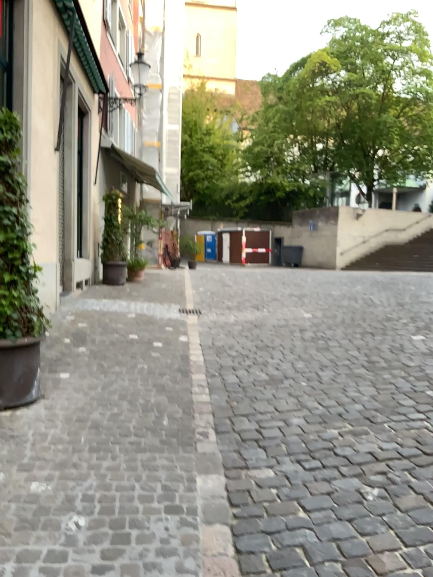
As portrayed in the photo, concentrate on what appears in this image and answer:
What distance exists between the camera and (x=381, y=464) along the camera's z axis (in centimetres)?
289

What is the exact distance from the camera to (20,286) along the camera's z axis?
3.64m

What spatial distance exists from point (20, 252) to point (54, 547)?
222cm

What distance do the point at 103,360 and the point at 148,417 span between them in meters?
1.44

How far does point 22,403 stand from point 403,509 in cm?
267

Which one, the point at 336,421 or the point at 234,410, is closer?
the point at 336,421

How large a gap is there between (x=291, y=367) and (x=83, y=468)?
2.64m

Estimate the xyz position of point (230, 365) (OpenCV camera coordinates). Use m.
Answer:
(0.13, 0.80, 4.96)

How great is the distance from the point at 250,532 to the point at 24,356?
2.16m

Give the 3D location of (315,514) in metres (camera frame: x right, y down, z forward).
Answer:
(0.49, 1.13, 2.41)

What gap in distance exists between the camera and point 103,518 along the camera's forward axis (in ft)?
7.58

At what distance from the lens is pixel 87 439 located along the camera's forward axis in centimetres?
311

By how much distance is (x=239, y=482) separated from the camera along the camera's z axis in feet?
8.91

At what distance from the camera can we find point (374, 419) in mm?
3568

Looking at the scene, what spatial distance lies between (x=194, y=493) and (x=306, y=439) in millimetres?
994

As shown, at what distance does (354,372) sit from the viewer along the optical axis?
186 inches

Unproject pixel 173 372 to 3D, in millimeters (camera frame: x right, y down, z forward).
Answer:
(-417, 812, 4625)

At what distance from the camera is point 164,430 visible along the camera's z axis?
3.33 m

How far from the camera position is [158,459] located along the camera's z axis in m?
2.91
